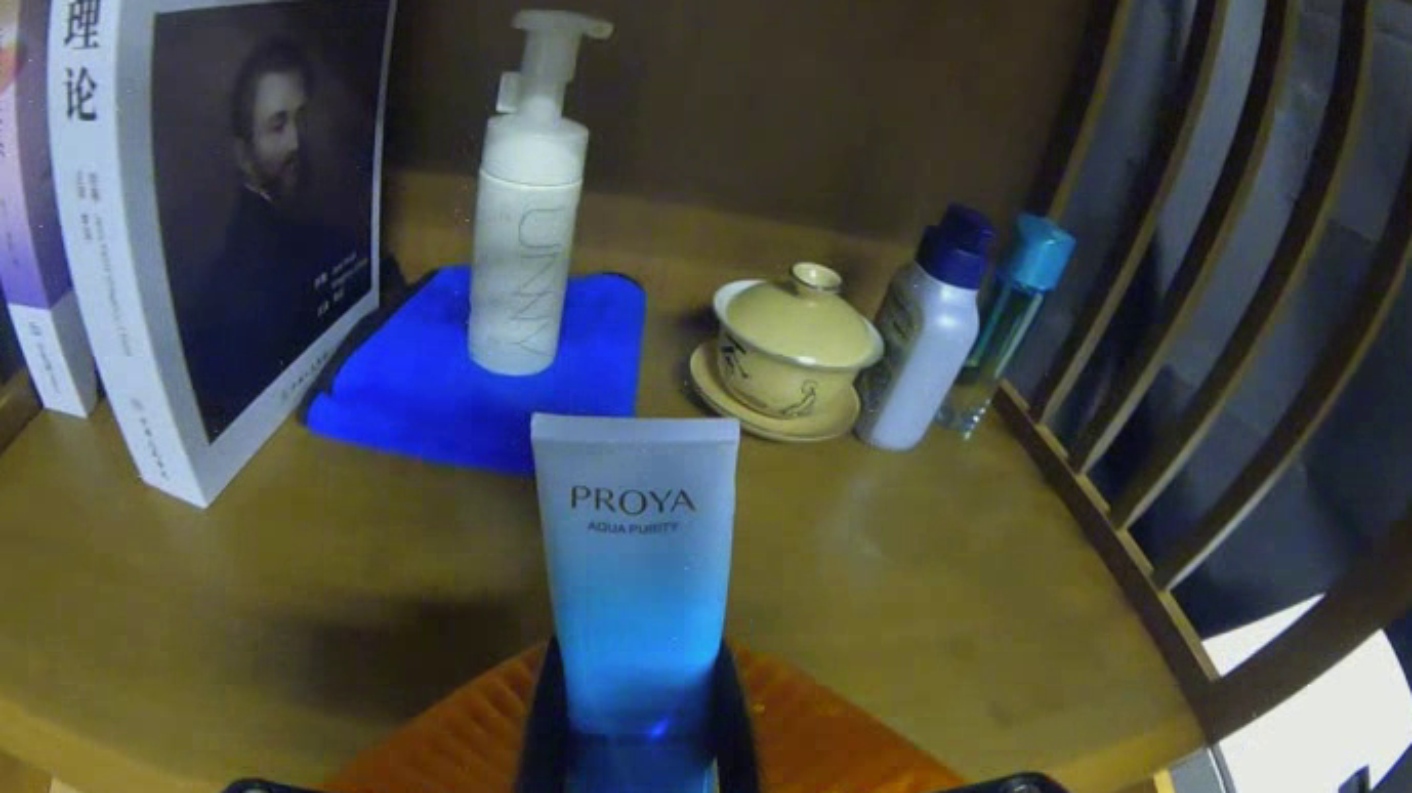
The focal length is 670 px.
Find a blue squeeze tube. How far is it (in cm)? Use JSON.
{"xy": [638, 587], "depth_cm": 11.8}
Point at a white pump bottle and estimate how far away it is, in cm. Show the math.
Pixel: (529, 210)
Edges: (478, 183), (579, 201)
Apparent size = sqrt((579 - 478)^2 + (201 - 183)^2) = 103 px
Actual size: about 4.1 cm
Depth = focal length * actual size / apparent size = 670 * 4.1 / 103 = 26.7 cm
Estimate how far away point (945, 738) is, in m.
0.18
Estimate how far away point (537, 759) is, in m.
0.09
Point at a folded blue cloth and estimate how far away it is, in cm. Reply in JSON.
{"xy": [464, 390], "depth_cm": 27.2}
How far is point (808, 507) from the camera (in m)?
0.28
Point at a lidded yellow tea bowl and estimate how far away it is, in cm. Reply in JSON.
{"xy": [796, 353], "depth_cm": 27.6}
